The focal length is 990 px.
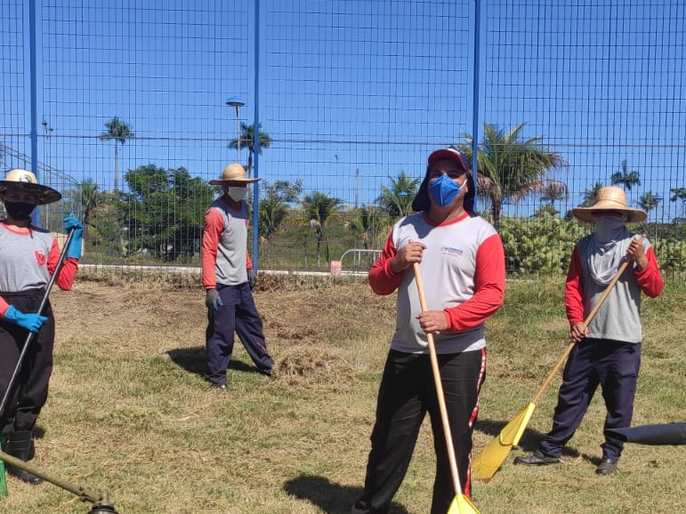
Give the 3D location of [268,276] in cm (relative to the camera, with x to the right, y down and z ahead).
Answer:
(-100, 27, 1324)

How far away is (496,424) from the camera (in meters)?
8.04

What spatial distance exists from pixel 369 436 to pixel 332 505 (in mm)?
1654

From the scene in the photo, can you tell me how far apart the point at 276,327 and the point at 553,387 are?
136 inches

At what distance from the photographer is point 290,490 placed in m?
6.00

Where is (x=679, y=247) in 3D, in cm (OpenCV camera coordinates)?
(452, -11, 1332)

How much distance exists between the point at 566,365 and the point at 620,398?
0.58 meters

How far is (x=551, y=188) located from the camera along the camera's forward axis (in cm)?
1329

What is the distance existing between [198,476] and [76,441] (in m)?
1.30

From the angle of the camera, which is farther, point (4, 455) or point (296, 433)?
point (296, 433)

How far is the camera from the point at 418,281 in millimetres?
4769

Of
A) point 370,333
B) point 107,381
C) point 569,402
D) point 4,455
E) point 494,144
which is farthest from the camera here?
point 494,144

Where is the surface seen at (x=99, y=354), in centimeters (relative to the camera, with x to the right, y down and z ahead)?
(-246, 99, 990)

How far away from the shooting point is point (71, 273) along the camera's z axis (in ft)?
21.4

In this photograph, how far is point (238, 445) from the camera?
7064 millimetres

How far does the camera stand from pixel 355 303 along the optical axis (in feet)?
40.9

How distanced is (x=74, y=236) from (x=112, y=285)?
6.69 meters

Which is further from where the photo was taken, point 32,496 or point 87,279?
point 87,279

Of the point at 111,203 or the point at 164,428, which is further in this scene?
the point at 111,203

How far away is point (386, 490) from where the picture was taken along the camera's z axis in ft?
16.3

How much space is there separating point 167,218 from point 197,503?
7.80 meters

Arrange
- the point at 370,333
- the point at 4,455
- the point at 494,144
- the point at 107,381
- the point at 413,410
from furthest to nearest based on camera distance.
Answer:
the point at 494,144
the point at 370,333
the point at 107,381
the point at 413,410
the point at 4,455

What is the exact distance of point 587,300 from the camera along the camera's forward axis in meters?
7.02
